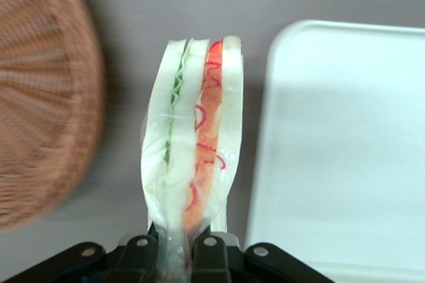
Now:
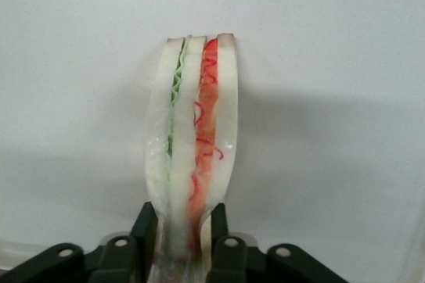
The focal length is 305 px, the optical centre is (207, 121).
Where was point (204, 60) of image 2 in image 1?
moved
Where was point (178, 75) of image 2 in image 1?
moved
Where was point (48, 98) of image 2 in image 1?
[327, 151]
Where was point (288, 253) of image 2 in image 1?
on the gripper
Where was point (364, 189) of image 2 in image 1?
out of view
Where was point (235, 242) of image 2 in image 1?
on the gripper
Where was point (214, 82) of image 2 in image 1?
moved
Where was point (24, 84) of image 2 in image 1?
[311, 141]
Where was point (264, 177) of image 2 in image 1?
out of view
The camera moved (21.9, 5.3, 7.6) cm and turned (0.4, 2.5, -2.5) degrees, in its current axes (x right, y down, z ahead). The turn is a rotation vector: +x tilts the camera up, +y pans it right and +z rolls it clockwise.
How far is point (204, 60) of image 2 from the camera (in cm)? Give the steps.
Match in image 1: it moved, so can't triangulate
Estimated depth ~ 17.3 cm
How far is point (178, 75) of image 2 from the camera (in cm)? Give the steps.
Match in image 1: it moved, so can't triangulate
Estimated depth ~ 16.7 cm
